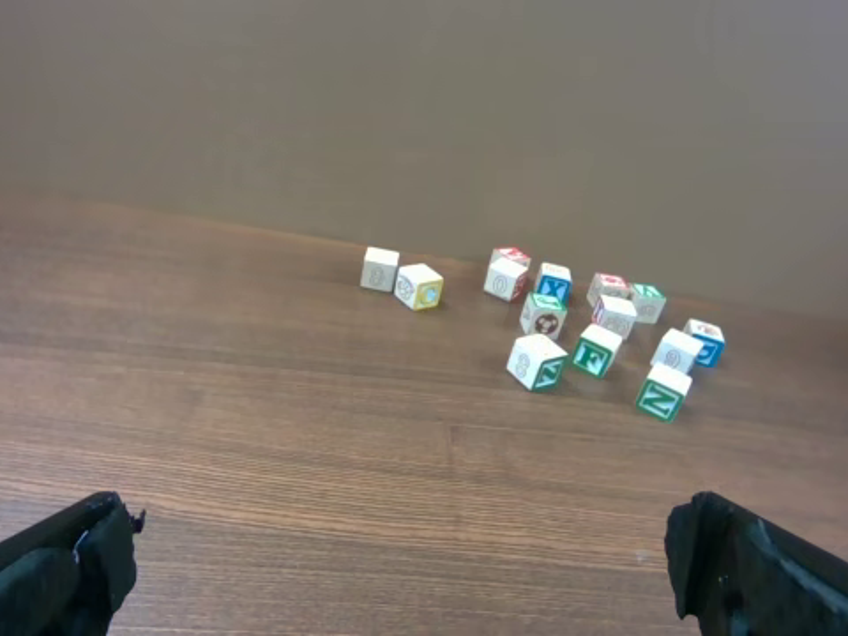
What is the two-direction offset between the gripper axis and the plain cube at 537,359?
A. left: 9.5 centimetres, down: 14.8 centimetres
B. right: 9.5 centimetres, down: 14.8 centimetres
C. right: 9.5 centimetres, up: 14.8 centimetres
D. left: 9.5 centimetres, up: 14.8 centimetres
B
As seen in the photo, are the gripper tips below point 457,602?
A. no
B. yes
A
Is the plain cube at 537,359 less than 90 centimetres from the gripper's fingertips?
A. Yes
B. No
A
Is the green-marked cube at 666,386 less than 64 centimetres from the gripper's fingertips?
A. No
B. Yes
B
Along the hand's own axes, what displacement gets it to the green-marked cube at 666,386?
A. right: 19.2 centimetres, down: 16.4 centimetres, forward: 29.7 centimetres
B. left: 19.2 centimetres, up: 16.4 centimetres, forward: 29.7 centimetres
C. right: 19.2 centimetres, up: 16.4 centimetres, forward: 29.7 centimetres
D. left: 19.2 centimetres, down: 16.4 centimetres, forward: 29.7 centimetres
A
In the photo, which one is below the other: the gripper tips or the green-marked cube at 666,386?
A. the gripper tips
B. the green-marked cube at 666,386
A
